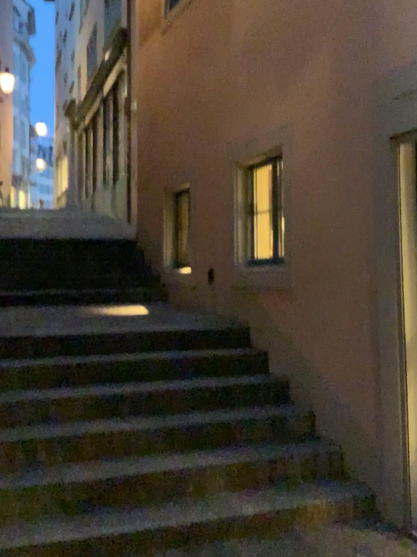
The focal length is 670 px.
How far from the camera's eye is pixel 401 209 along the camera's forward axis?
12.2 feet

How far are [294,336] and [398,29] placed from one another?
2.22m

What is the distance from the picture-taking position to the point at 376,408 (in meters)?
3.97

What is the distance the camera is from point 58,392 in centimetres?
456

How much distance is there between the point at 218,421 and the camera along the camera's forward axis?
4506 mm

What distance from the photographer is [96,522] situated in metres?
3.61

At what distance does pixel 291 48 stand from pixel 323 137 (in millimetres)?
837

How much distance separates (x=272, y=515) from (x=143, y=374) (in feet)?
4.99

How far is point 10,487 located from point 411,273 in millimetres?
2452

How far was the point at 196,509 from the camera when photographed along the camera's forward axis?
3.75 m

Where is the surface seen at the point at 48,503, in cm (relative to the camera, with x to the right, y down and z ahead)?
(-85, 119, 369)

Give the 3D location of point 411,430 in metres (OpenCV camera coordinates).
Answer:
(1.12, 0.83, 3.81)

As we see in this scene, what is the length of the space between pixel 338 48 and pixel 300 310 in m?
1.80

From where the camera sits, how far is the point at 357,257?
414 cm

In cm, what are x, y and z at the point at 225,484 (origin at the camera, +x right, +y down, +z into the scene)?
(10, 118, 401)

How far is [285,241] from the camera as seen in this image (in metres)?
4.99

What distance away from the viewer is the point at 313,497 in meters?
3.95
